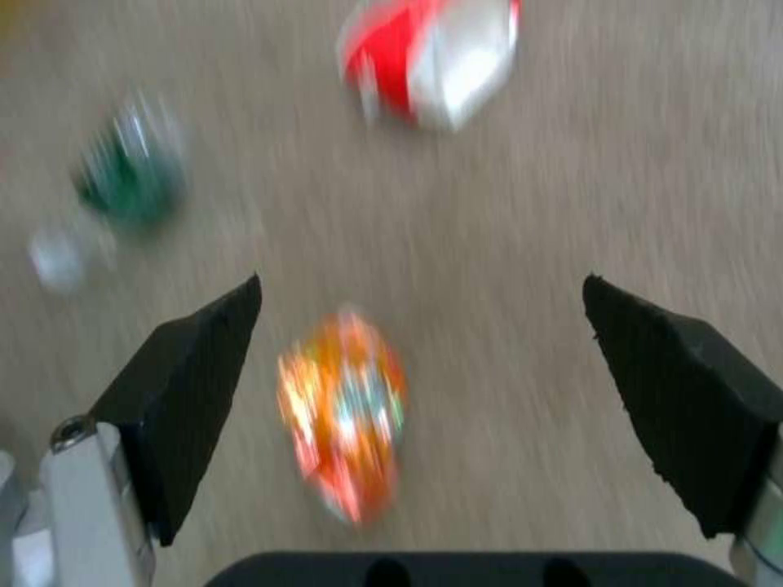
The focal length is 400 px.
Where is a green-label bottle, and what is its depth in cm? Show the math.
Position in the image: (131, 175)
Opposite edges: (103, 216), (175, 117)
Size in pixels = sqrt((175 - 103)**2 + (216 - 117)**2) = 122 px
True size ~ 11.4 cm
Depth = focal length * true size / size in pixels = 400 * 11.4 / 122 = 37.4 cm
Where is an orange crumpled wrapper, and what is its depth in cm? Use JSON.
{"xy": [343, 411], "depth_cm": 24.6}
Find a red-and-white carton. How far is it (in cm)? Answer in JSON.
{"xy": [427, 58], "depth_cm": 31.8}
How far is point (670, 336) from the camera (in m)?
0.090
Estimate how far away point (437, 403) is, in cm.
28.7
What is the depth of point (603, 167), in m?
0.305
